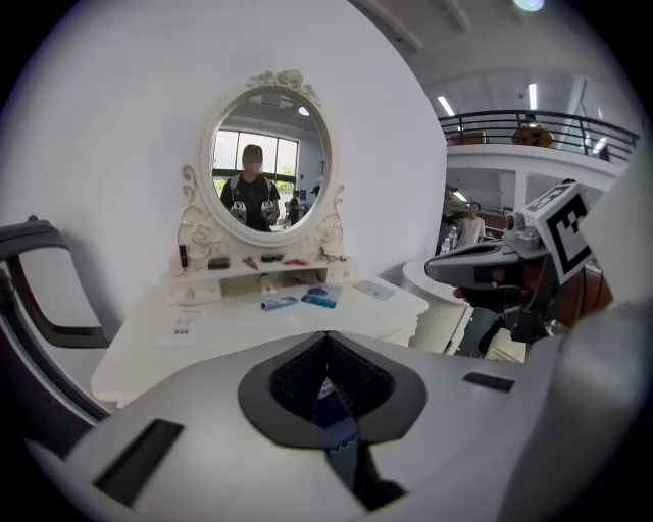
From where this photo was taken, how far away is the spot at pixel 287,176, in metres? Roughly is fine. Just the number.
0.55
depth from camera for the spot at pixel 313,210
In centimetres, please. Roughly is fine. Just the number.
64
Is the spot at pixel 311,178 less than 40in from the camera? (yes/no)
yes
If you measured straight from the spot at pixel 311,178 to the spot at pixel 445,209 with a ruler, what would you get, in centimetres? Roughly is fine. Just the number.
207
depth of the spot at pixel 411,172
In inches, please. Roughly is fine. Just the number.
37
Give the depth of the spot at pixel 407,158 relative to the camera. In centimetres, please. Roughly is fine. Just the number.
87
